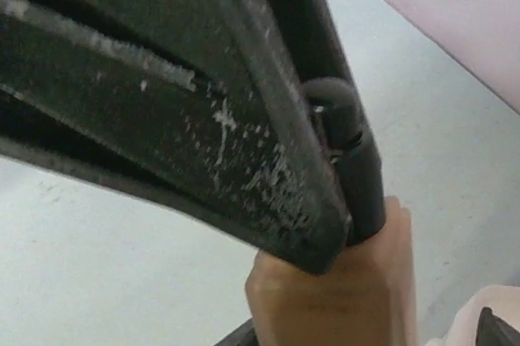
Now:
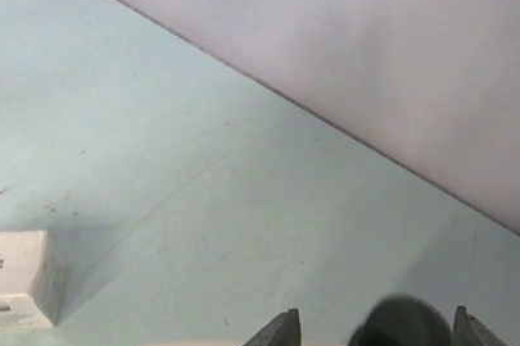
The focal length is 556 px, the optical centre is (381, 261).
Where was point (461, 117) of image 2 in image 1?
out of view
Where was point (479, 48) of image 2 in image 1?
out of view
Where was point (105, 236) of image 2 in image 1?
hidden
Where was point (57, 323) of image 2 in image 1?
hidden
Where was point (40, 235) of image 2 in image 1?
hidden
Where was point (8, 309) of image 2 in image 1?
hidden
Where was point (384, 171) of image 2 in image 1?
out of view
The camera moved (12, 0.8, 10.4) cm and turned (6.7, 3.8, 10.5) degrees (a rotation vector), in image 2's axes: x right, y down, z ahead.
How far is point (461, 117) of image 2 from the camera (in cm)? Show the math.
Same point in image 1: out of view, so can't triangulate
Depth ≈ 50.3 cm
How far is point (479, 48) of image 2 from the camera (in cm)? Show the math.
Same point in image 1: out of view, so can't triangulate
Depth ≈ 45.1 cm
